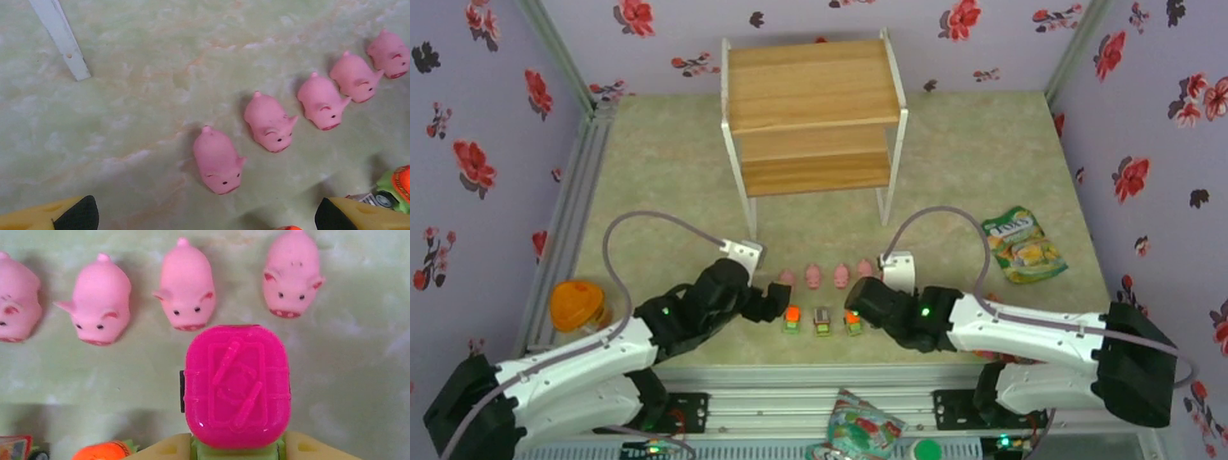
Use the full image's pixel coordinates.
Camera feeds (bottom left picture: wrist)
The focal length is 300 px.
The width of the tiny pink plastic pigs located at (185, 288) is 1.3 inches.
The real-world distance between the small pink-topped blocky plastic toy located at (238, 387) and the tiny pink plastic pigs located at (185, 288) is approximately 3.9 inches.
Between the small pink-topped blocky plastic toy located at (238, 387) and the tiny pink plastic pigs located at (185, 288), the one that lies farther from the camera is the tiny pink plastic pigs.
